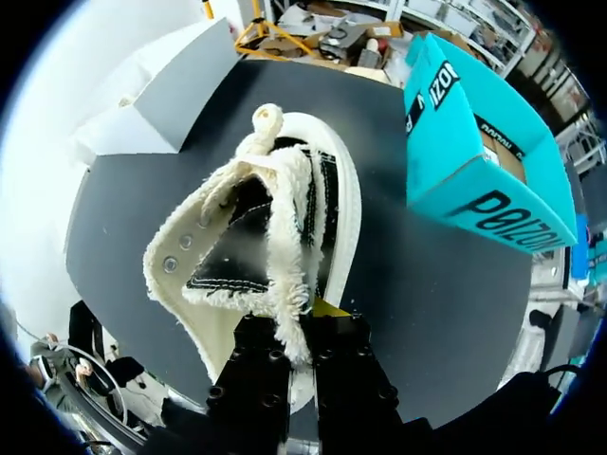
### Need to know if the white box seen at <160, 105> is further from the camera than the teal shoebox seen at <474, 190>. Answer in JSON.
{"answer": true}

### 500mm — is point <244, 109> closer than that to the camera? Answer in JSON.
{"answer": true}

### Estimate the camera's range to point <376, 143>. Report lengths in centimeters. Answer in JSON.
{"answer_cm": 28.2}

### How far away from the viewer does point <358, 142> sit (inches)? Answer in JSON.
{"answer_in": 11.1}

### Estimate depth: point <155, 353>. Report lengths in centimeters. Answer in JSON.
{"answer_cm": 21.0}

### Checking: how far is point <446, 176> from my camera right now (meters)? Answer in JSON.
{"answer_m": 0.159}

